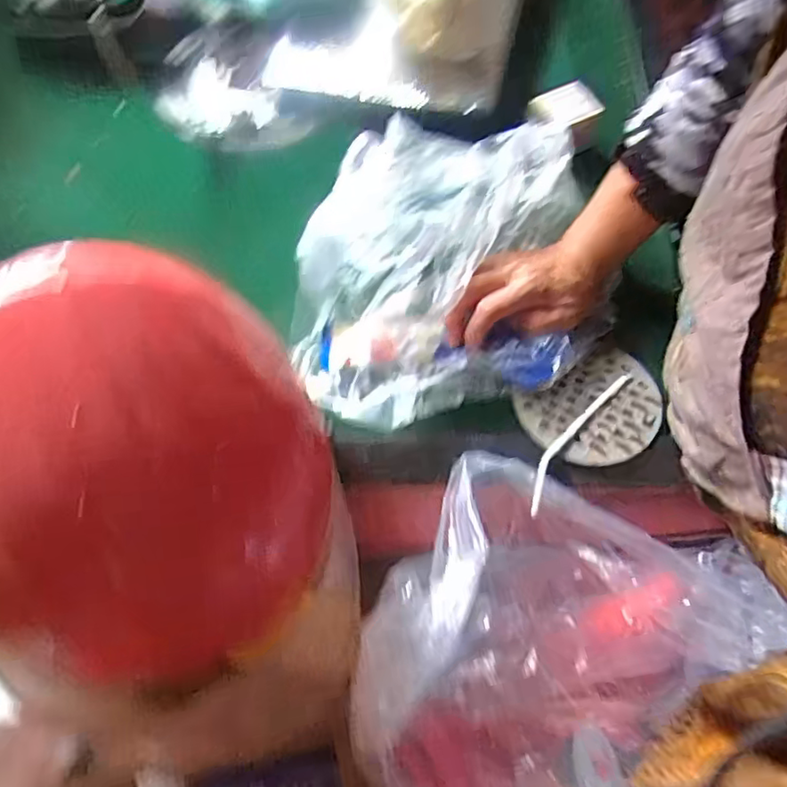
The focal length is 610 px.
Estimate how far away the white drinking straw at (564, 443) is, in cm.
45.4
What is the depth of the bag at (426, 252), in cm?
46.5
